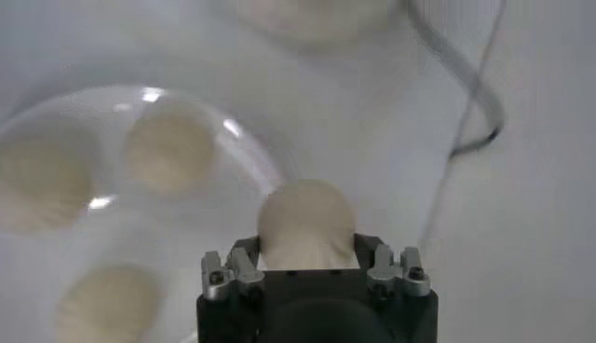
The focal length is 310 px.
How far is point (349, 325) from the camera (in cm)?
11.9
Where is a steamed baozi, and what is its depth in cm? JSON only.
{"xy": [306, 223], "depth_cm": 23.1}
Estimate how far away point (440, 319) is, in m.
0.437
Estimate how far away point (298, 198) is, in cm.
23.8
